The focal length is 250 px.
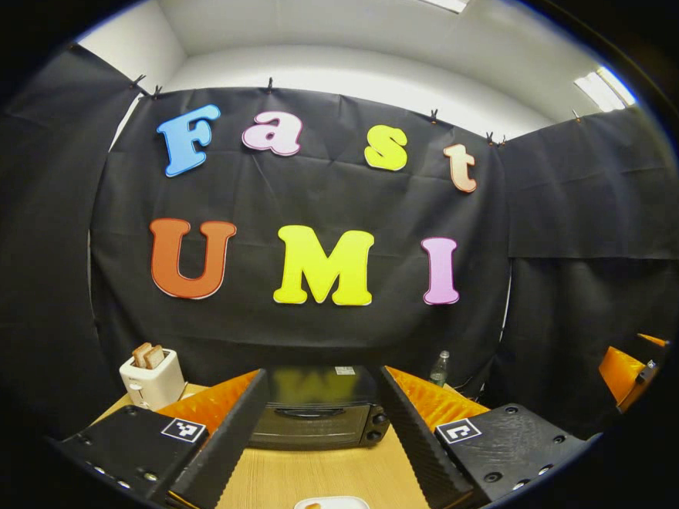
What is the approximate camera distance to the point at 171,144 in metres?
0.70

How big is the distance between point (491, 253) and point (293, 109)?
43.98 inches

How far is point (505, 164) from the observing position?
39.62 inches

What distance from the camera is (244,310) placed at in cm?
75.7

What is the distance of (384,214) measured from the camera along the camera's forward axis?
902 mm

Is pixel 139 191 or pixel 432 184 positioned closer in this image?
pixel 139 191

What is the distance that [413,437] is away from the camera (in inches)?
2.81

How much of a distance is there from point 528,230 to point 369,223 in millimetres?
719

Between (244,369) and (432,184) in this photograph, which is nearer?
(244,369)

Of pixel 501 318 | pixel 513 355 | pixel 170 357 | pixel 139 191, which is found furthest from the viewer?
pixel 501 318

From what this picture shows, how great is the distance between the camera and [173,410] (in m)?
0.07

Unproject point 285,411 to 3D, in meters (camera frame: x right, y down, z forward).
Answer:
(-0.098, 0.334, 0.368)

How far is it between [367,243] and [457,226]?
410mm

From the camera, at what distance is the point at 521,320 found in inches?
31.99

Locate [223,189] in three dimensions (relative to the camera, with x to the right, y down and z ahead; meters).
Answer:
(-0.404, -0.264, 0.772)

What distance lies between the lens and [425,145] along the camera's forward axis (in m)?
0.96

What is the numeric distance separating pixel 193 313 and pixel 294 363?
40.2cm

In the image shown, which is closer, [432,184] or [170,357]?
[170,357]

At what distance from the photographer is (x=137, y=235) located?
2.065ft

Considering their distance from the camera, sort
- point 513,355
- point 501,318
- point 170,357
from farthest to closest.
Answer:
point 501,318 > point 513,355 > point 170,357

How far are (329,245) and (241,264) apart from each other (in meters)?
0.31

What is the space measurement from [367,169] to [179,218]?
2.363 feet

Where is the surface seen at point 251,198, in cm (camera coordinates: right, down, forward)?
(-30.6, -22.4, 80.3)
